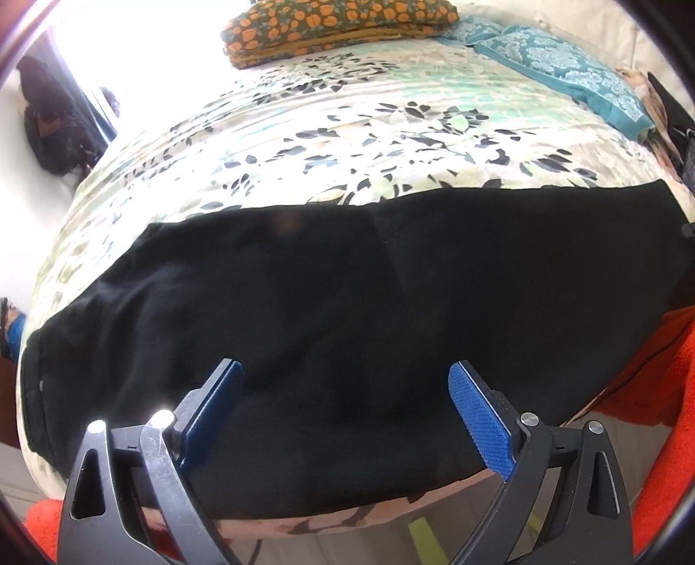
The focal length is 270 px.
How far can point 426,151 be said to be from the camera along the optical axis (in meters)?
0.25

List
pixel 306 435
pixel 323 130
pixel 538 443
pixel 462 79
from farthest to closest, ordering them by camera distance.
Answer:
pixel 462 79 → pixel 323 130 → pixel 306 435 → pixel 538 443

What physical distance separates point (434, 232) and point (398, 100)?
0.32 meters

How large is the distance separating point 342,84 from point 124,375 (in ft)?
1.91

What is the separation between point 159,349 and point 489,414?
0.19m

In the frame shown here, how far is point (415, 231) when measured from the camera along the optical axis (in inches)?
6.58

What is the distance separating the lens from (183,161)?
0.33m

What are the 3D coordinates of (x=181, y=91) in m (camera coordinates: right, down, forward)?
(-0.735, -0.882, 0.796)

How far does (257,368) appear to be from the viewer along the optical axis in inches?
5.48

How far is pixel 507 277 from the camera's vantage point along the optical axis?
148mm

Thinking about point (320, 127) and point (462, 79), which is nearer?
point (320, 127)

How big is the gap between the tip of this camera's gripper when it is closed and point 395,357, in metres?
0.03

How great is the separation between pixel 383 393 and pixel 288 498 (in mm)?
75

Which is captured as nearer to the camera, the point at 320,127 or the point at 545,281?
the point at 545,281

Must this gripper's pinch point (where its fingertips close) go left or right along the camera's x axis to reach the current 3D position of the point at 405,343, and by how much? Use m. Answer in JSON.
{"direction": "right", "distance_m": 0.032}

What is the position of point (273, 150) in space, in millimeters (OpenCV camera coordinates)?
(-87, -168, 290)

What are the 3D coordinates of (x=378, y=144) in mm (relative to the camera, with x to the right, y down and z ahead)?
(38, -158, 267)

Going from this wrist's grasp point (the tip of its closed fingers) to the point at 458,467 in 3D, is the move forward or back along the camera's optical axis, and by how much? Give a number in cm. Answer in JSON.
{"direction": "back", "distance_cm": 2.6}

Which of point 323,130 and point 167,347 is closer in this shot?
point 167,347

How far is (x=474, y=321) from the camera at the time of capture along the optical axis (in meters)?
0.14

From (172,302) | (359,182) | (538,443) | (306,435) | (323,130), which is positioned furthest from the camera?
(323,130)

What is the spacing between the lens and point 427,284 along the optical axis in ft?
0.49

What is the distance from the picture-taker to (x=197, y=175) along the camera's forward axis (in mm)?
294

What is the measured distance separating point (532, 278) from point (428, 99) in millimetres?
358

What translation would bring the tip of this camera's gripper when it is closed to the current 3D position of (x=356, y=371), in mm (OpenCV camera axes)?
(6, 8, 2)

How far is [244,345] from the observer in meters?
0.15

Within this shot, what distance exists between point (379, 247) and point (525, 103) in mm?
472
